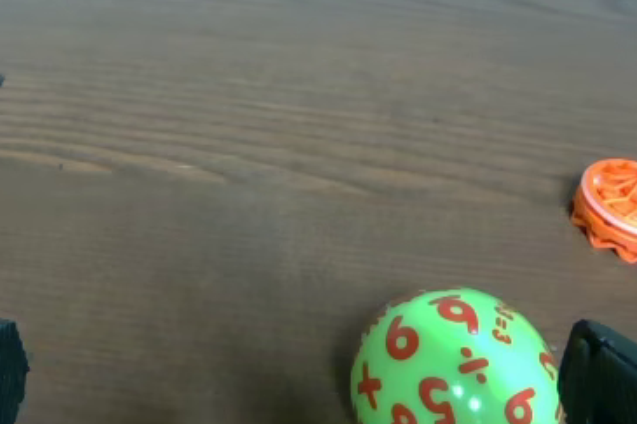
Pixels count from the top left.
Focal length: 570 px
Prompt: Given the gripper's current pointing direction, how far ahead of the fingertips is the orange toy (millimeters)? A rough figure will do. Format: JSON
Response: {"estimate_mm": 151}

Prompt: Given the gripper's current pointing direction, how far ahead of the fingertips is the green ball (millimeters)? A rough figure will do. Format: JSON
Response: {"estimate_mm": 44}

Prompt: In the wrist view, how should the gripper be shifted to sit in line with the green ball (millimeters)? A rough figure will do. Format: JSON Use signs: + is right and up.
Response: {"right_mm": 49, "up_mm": -52}

